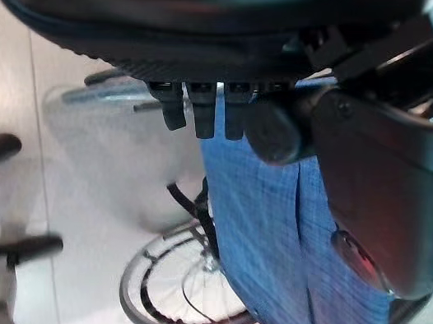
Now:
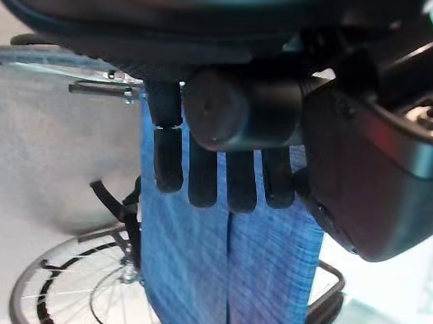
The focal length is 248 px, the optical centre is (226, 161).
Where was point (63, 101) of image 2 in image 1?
[131, 121]
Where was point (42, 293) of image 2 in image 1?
[143, 283]
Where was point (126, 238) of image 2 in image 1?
[202, 232]
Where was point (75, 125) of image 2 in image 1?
[145, 137]
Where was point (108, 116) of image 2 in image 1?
hidden
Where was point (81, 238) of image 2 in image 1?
[165, 236]
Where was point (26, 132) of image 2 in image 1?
[109, 150]
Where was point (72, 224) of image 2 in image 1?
[157, 223]
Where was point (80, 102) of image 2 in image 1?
[145, 116]
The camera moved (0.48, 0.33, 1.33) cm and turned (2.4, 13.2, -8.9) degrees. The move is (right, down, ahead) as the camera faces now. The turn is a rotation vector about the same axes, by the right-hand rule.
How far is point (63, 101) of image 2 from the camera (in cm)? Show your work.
Same point in image 1: (131, 121)
Lens distortion: small
Corrected for the turn = (131, 121) rotated by (-2.4, -13.2, 8.9) degrees = (67, 107)
Disparity in y = 107 - 101 = 6 px, too small to triangulate
Depth by eye ≈ 66.1 cm
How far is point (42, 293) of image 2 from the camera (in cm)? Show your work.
Same point in image 1: (143, 283)
Lens distortion: small
Corrected for the turn = (143, 283) rotated by (-2.4, -13.2, 8.9) degrees = (47, 291)
Disparity in x = 47 - 42 = 5 px, too small to triangulate
Depth by eye ≈ 56.1 cm
